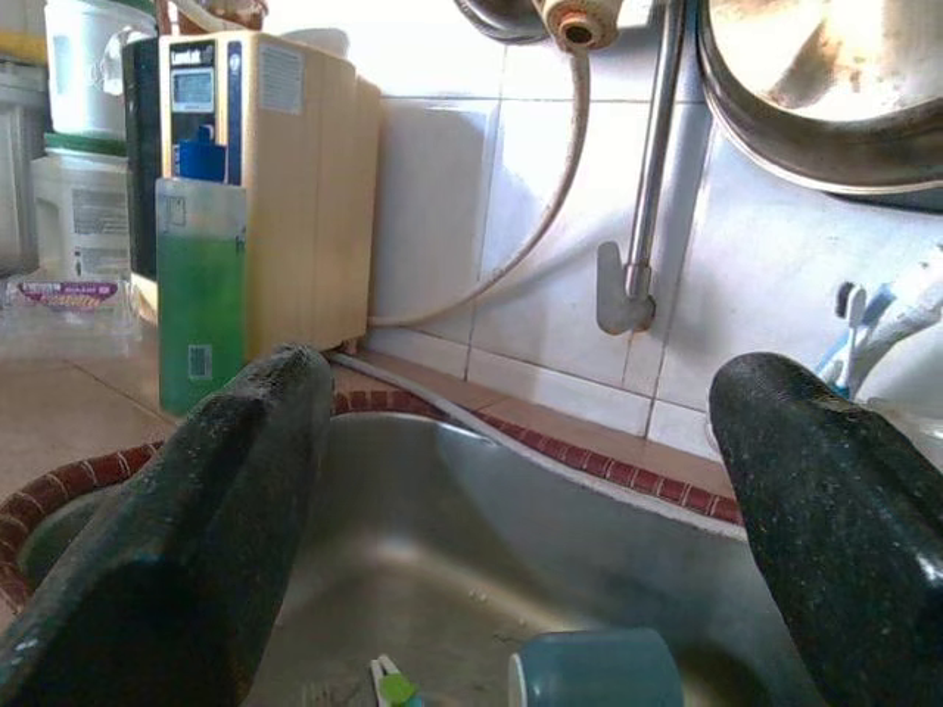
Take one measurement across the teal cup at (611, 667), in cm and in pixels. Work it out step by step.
Real size ≈ 10.6 cm
Opposite edges: (509, 667), (677, 667)
Size in pixels = 677 - 509 = 168 px
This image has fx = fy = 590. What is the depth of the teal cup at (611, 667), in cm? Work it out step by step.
Distance = focal length × real size / size in pixels = 590 × 10.6 / 168 = 37.2 cm
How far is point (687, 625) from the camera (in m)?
0.422
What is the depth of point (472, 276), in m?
0.599
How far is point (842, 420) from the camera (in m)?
0.074
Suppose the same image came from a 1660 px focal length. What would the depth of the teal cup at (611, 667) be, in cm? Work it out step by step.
Distance = focal length × real size / size in pixels = 1660 × 10.6 / 168 = 104.7 cm
